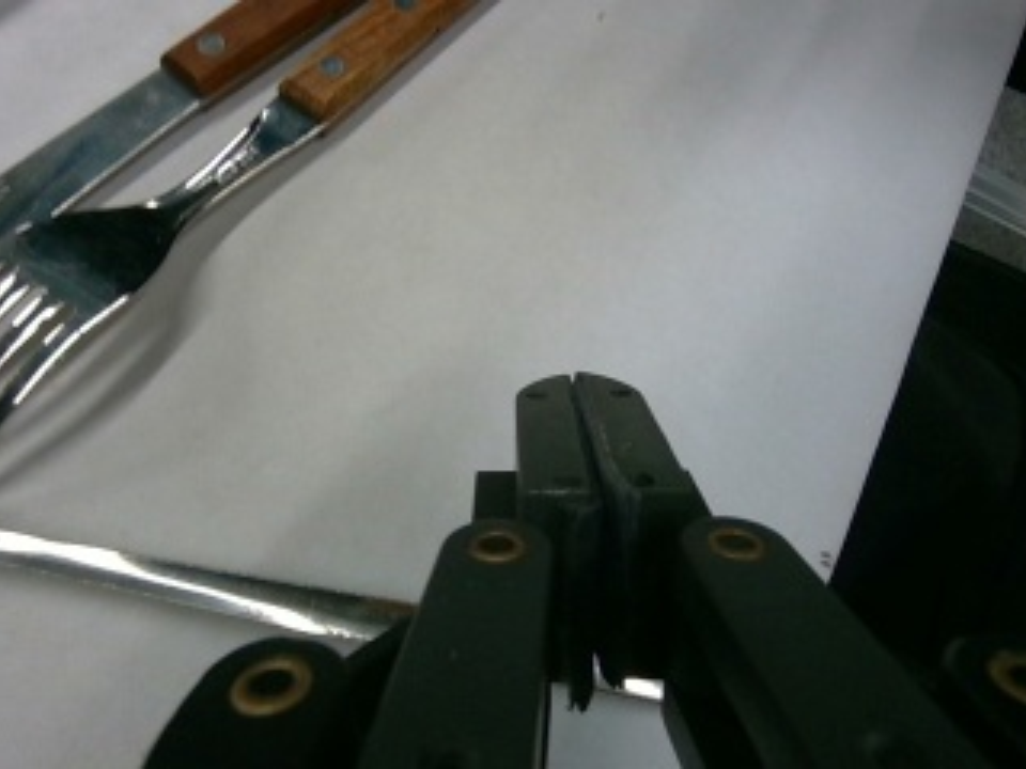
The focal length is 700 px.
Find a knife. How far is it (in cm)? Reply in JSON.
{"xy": [238, 40], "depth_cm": 15.3}
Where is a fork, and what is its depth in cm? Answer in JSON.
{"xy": [56, 277], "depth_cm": 12.0}
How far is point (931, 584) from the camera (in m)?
0.19
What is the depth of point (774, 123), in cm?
18.0
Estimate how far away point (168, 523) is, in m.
0.12
